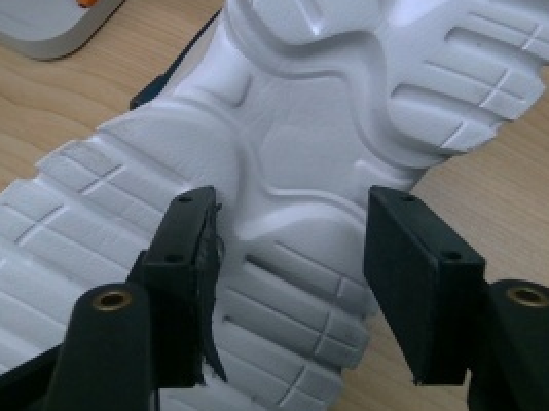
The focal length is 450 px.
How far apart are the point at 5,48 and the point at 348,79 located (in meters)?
0.20

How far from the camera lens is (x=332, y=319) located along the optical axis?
0.13 m

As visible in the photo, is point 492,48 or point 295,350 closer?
point 492,48

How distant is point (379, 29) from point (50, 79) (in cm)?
18.1

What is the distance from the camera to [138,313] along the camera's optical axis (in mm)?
63

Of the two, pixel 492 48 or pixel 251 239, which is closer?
pixel 492 48

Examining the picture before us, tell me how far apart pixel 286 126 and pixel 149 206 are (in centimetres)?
4.3

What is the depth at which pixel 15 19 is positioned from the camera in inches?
8.38

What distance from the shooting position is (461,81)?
0.09m

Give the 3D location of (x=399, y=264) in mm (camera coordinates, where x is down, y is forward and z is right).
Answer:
(11, 82, 22)

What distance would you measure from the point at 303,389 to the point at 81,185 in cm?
8.2

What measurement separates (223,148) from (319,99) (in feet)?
0.09

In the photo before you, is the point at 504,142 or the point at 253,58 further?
the point at 504,142

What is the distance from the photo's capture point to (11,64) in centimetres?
21.5

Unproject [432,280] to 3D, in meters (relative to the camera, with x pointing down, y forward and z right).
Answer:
(0.012, 0.071, 0.025)

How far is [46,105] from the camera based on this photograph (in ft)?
0.68

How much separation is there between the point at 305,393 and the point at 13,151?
164mm

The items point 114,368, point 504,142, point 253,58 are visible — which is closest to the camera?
point 114,368

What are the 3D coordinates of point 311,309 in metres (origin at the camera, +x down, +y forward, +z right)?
(0.029, 0.126, 0.010)

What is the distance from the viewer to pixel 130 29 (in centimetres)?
22.6

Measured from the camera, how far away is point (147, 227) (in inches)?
3.85

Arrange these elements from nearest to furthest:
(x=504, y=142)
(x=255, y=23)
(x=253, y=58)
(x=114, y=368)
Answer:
1. (x=114, y=368)
2. (x=255, y=23)
3. (x=253, y=58)
4. (x=504, y=142)

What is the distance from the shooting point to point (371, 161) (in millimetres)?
117
